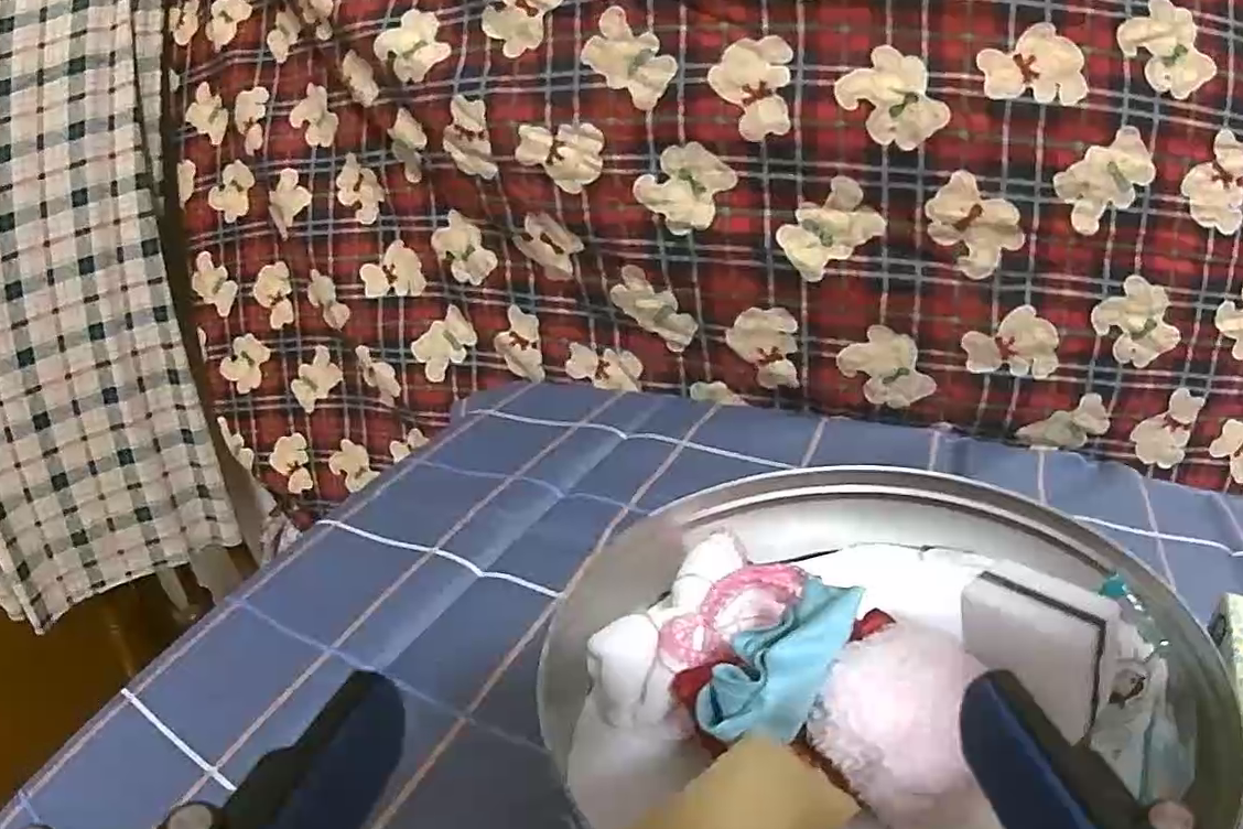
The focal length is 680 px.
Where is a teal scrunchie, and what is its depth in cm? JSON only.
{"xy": [787, 668], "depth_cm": 19.8}
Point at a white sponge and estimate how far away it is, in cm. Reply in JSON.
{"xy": [1036, 631], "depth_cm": 20.2}
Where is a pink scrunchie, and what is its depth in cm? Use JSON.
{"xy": [738, 607], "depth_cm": 26.9}
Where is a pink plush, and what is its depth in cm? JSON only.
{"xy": [893, 723], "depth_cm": 19.2}
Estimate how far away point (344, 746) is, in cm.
8.3
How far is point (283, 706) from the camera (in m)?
0.27
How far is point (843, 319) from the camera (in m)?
0.48
